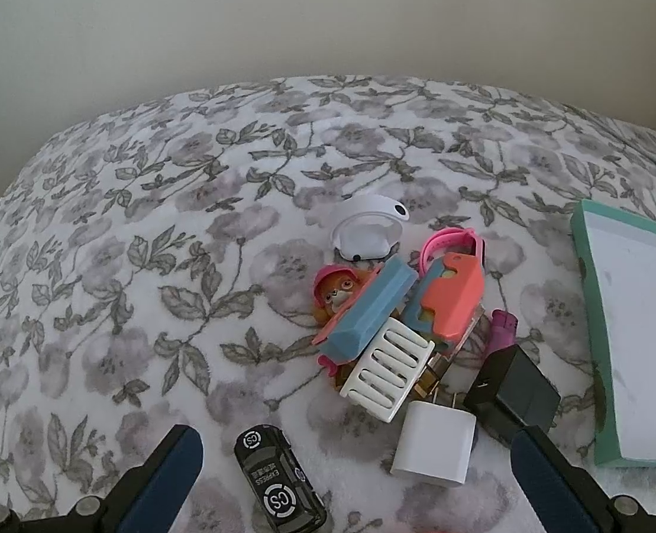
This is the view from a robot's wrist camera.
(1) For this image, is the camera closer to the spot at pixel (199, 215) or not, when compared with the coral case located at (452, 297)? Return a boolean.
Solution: False
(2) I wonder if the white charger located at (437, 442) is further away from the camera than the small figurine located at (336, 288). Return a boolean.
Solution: False
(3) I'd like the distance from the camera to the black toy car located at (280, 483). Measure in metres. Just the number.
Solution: 0.171
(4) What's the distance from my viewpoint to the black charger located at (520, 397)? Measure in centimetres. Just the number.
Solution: 17.2
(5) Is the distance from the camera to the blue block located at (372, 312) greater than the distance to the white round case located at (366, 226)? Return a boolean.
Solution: False
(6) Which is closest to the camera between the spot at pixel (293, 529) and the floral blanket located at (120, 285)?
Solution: spot at pixel (293, 529)
